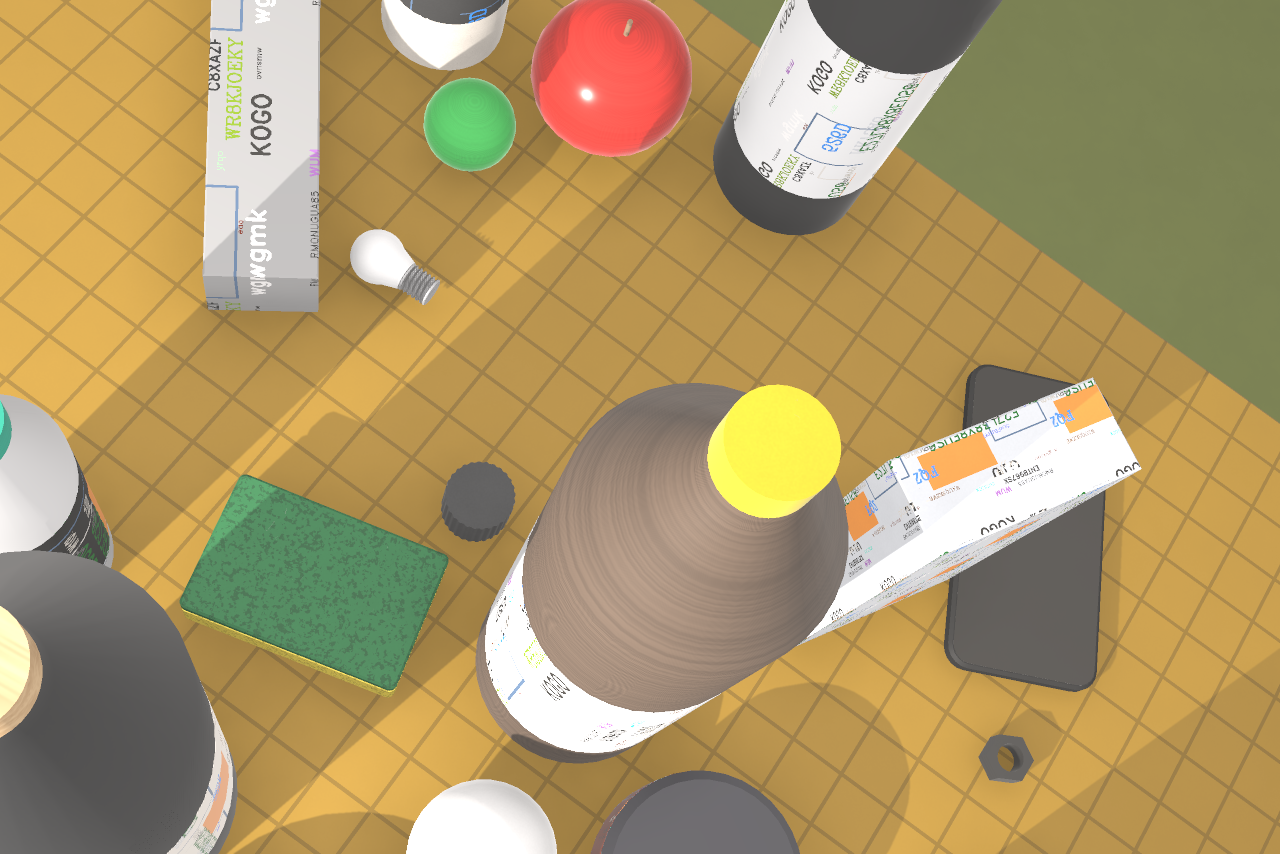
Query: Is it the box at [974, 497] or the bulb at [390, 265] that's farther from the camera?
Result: The bulb
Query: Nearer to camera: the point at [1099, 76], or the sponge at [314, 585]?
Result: The sponge at [314, 585]
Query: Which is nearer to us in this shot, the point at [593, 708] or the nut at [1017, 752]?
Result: The point at [593, 708]
